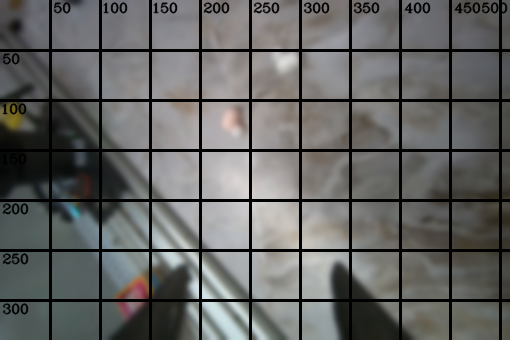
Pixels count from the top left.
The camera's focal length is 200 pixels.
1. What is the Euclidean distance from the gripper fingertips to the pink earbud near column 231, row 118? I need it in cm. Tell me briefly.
Estimated at 13.4 cm.
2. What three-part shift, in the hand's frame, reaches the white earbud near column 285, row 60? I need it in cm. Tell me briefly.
2.4 cm right, 8.3 cm up and 12.5 cm forward, gripper frame.
